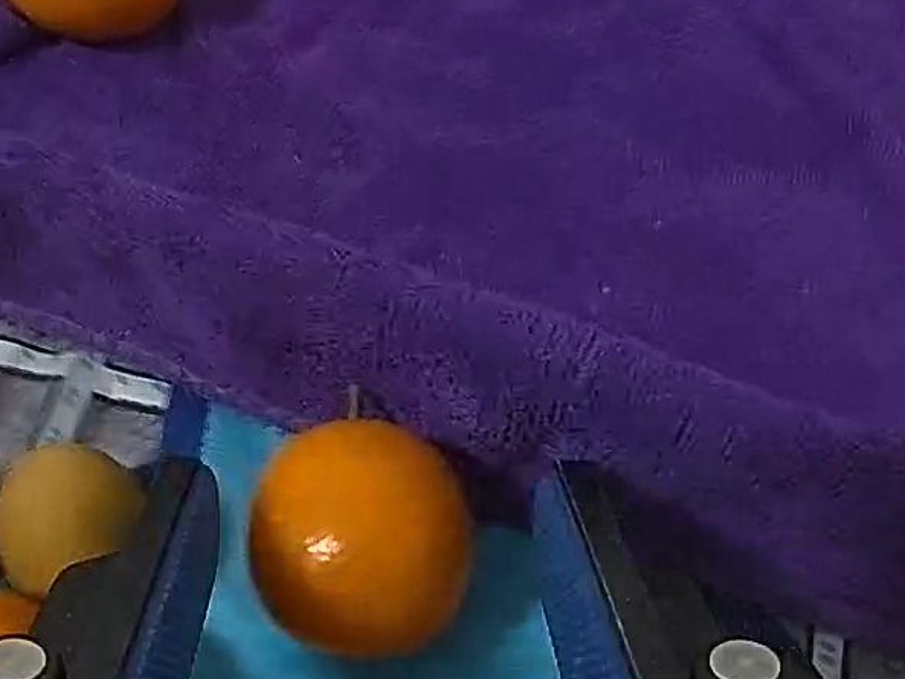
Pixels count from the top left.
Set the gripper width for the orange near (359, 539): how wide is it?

1.1 in

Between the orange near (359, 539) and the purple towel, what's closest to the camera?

the orange

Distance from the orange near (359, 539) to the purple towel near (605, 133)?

4.0 in

